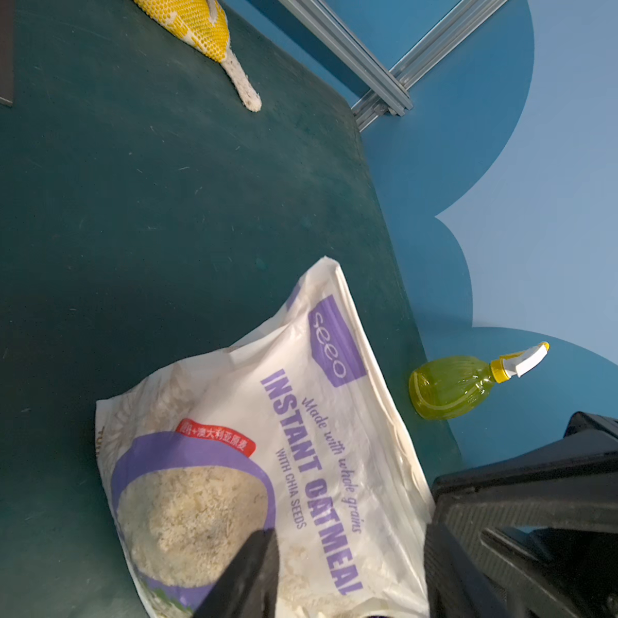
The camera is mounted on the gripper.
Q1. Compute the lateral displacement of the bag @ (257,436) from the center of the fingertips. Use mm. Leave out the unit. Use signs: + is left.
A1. +39

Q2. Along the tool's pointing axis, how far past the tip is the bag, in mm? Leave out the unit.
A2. 48

